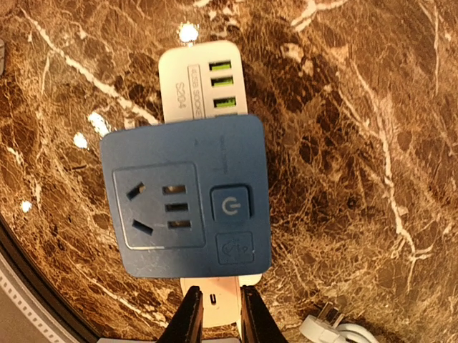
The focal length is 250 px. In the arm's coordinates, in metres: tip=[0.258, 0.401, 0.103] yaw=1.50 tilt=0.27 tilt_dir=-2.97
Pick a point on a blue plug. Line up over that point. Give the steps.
Blue plug: at (186, 196)
Where the gripper would land: (231, 220)
Offset right in the picture ≈ -0.012 m
Offset up in the picture ≈ 0.045 m
Picture right, in the arm's axes = (cos(yaw), sin(yaw)) = (cos(1.50), sin(1.50)) = (0.071, 0.997)
Picture up, in the arm's axes = (-sin(yaw), cos(yaw)) = (-0.997, 0.071)
Move = offset right × picture right + offset up × picture up = -0.012 × (0.071, 0.997) + 0.045 × (-0.997, 0.071) = (-0.046, -0.009) m
Target = tip + move = (0.258, 0.401) + (-0.046, -0.009) = (0.212, 0.392) m
Length of the move = √((-0.046)² + (-0.009)²) = 0.047 m
Lined up before moving (within 0.02 m)? 0.047 ≥ 0.02, so no
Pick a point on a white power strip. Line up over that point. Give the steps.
White power strip: at (204, 68)
Where the gripper would land: (231, 220)
Offset right in the picture ≈ -0.014 m
Offset up in the picture ≈ 0.102 m
Picture right, in the arm's axes = (cos(yaw), sin(yaw)) = (cos(1.50), sin(1.50)) = (0.071, 0.997)
Picture up, in the arm's axes = (-sin(yaw), cos(yaw)) = (-0.997, 0.071)
Move = offset right × picture right + offset up × picture up = -0.014 × (0.071, 0.997) + 0.102 × (-0.997, 0.071) = (-0.103, -0.007) m
Target = tip + move = (0.258, 0.401) + (-0.103, -0.007) = (0.155, 0.394) m
Length of the move = √((-0.103)² + (-0.007)²) = 0.103 m
Lined up before moving (within 0.02 m)? 0.103 ≥ 0.02, so no
